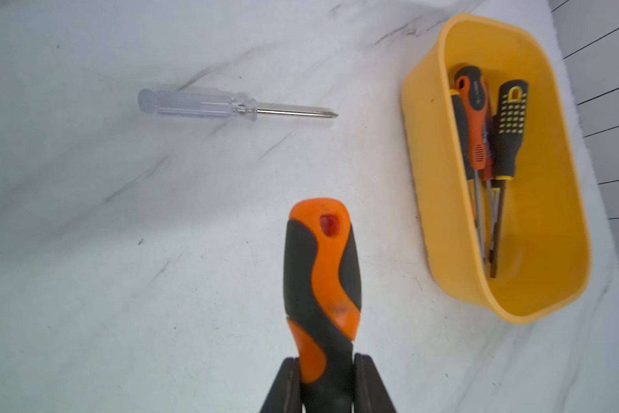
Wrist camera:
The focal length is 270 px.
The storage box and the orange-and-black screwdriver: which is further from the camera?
the storage box

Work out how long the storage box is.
23.3 centimeters

